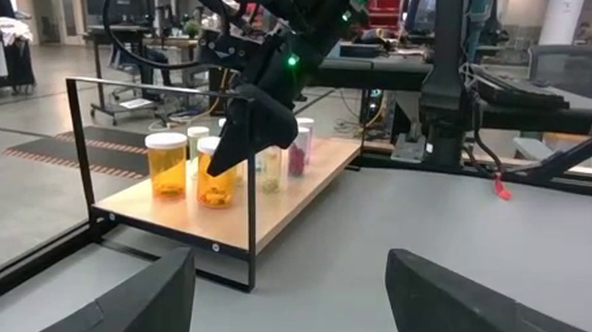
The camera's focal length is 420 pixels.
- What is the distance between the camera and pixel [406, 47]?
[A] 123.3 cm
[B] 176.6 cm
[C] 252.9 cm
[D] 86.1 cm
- [A]
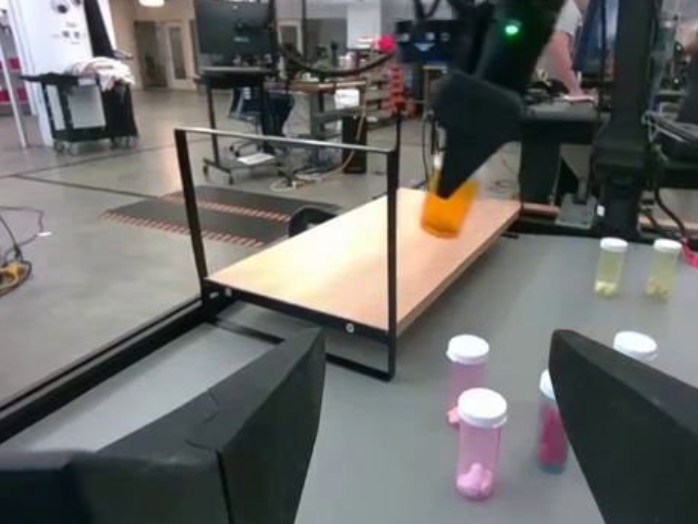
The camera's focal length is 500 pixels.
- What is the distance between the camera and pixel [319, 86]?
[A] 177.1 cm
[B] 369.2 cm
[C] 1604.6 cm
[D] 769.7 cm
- [B]
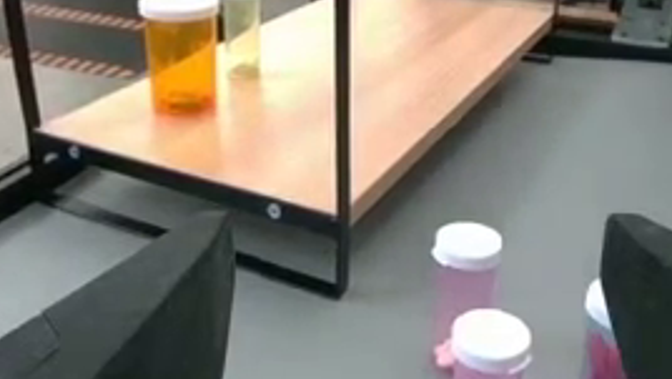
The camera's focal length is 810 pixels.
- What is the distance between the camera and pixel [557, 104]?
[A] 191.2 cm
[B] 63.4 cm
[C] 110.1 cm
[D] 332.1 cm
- [B]
